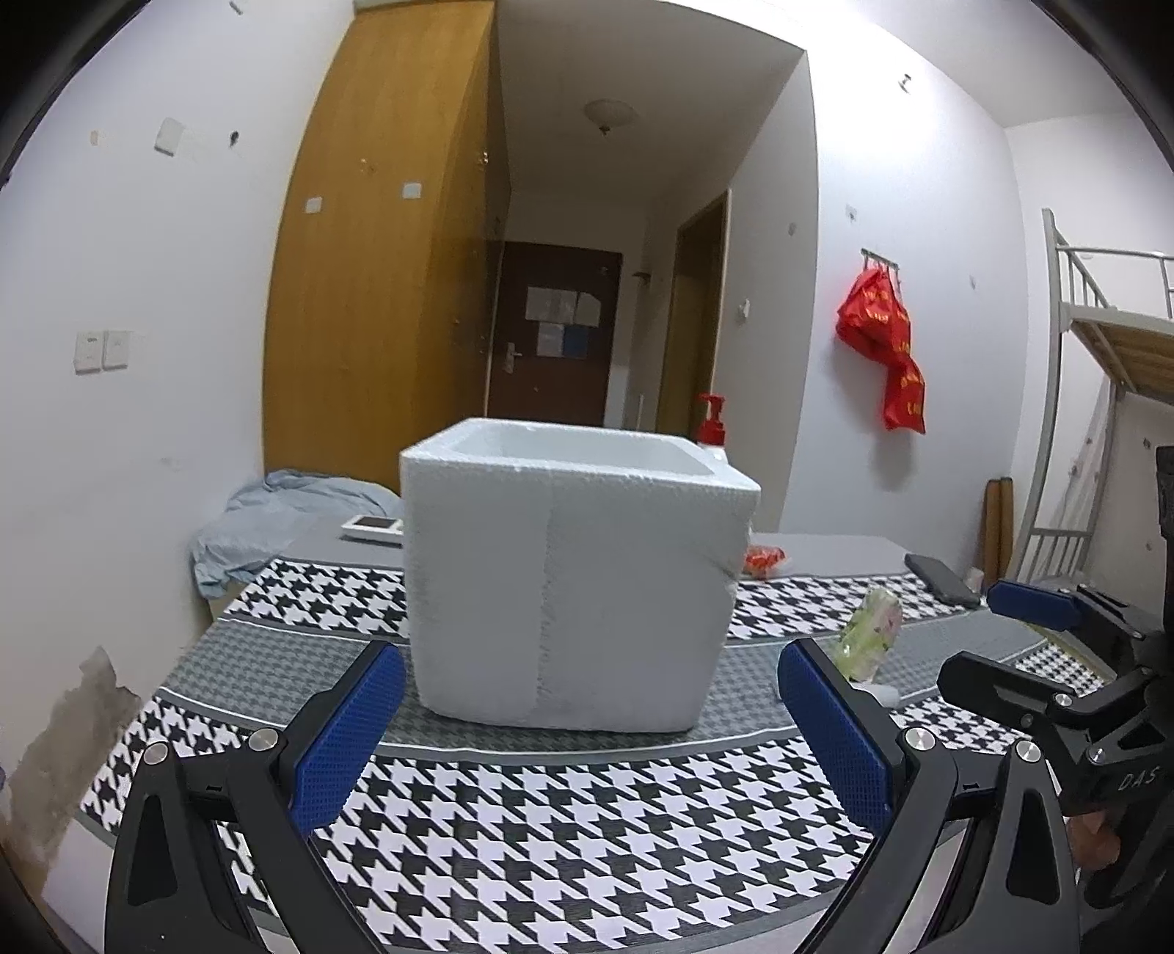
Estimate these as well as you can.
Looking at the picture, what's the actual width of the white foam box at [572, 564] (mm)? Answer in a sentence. From the image, the width of the white foam box at [572, 564] is estimated at 170 millimetres.
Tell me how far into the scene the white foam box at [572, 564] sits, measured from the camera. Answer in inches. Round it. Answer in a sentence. In this image, the depth of the white foam box at [572, 564] is roughly 8 inches.
